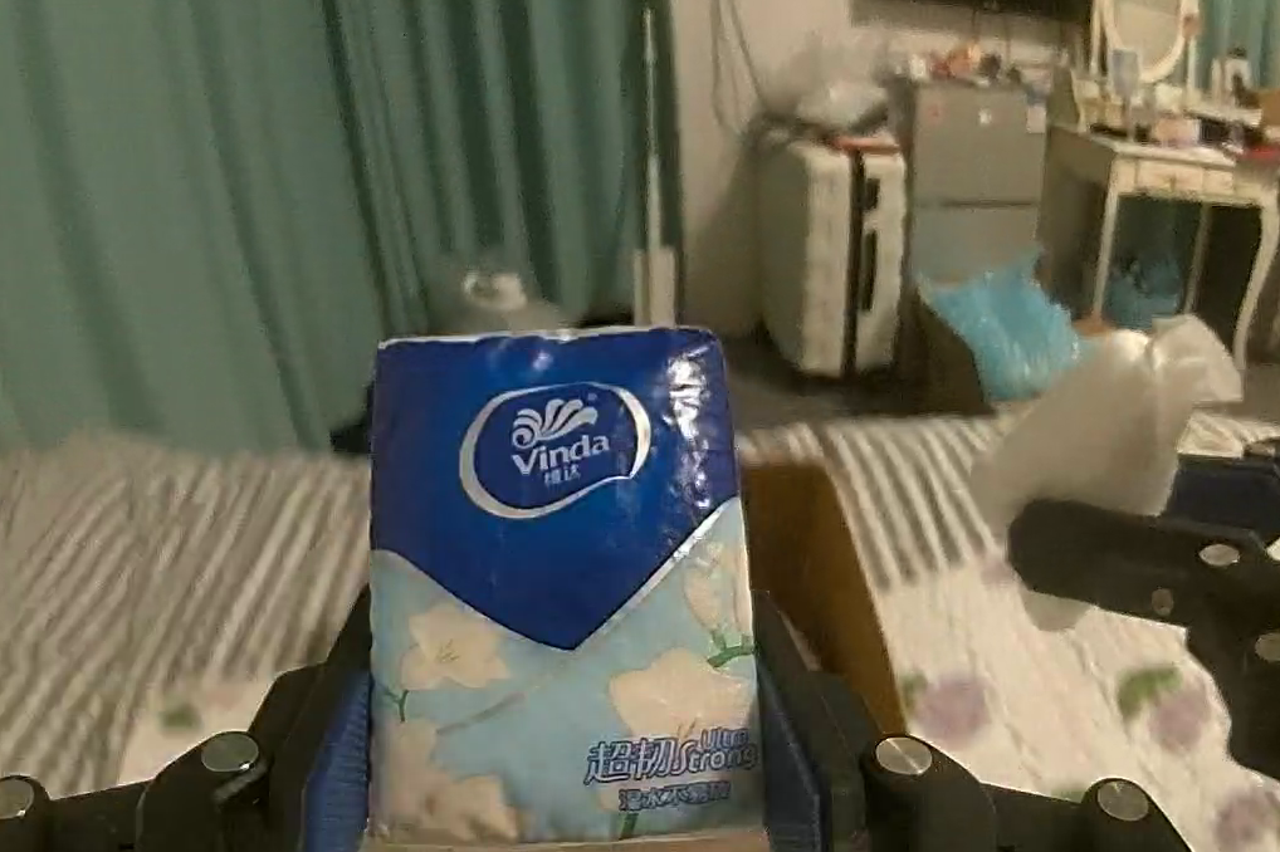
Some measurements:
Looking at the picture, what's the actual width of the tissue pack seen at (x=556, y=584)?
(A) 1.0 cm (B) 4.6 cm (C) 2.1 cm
(B) 4.6 cm
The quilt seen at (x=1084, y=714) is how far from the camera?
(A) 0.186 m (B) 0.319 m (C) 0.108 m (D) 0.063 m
(B) 0.319 m
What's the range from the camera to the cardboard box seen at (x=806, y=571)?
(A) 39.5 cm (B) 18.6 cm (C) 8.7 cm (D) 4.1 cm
(A) 39.5 cm
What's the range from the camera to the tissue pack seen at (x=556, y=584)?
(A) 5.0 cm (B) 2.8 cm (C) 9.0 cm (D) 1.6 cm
(C) 9.0 cm
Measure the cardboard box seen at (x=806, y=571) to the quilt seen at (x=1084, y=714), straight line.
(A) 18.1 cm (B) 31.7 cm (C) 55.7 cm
(A) 18.1 cm
